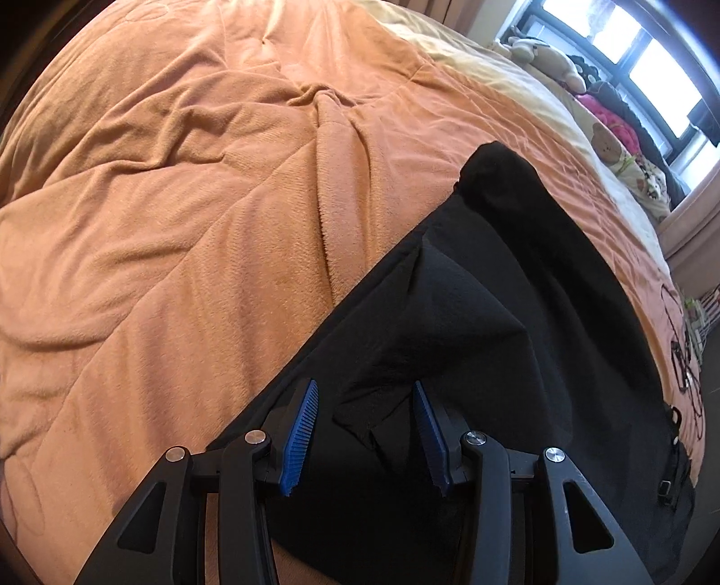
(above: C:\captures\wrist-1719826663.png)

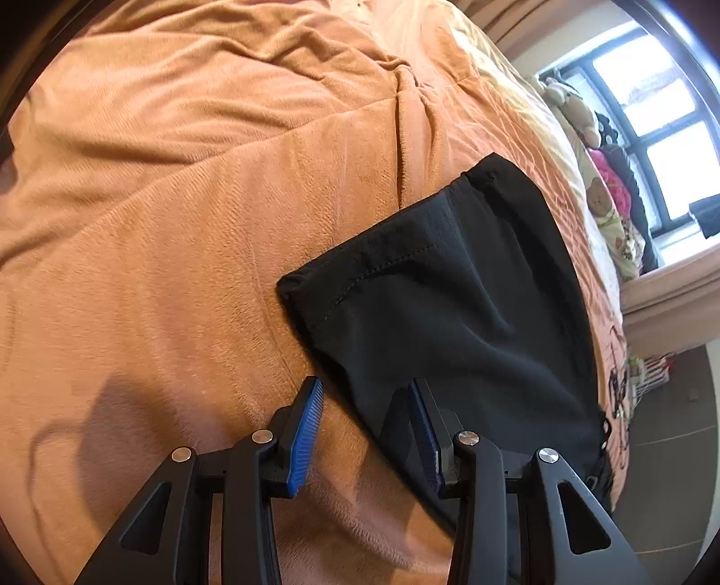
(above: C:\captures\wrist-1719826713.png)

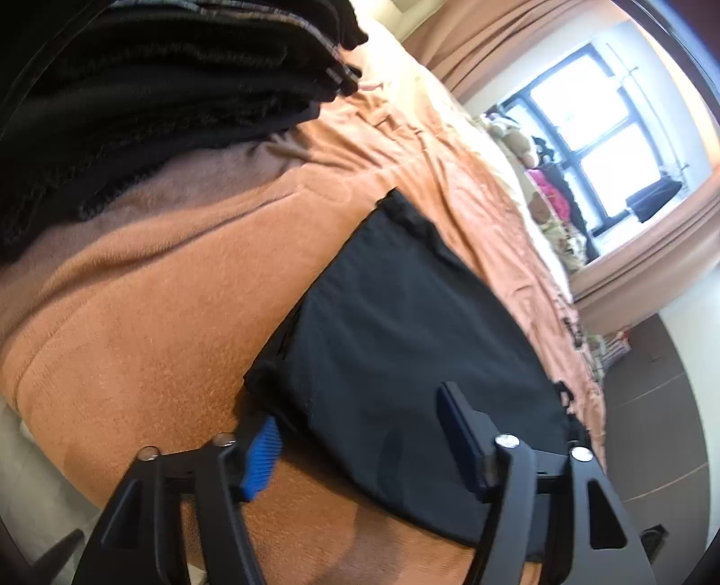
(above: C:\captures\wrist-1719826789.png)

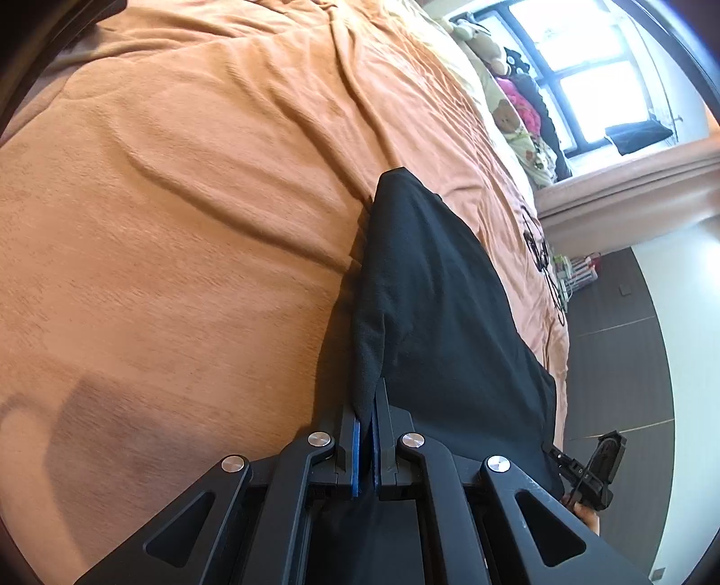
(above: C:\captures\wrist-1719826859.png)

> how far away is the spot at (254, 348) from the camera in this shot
The picture puts the spot at (254, 348) at a depth of 10.1 cm.
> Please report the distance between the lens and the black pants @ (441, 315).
The depth of the black pants @ (441, 315) is 14.8 cm.
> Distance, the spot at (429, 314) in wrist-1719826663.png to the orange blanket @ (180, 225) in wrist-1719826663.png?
A straight line from the spot at (429, 314) in wrist-1719826663.png to the orange blanket @ (180, 225) in wrist-1719826663.png would be 14.0 cm long.
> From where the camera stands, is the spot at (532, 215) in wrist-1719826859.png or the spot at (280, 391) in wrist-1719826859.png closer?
Comparing the spot at (532, 215) in wrist-1719826859.png and the spot at (280, 391) in wrist-1719826859.png, the smaller distance from the camera belongs to the spot at (280, 391) in wrist-1719826859.png.
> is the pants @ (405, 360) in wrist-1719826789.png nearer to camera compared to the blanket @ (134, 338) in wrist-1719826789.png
no
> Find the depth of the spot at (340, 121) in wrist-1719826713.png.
The distance from the camera to the spot at (340, 121) in wrist-1719826713.png is 15.5 cm.
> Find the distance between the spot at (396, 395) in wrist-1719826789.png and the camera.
Along the camera's viewing axis, the spot at (396, 395) in wrist-1719826789.png is 14.8 cm out.
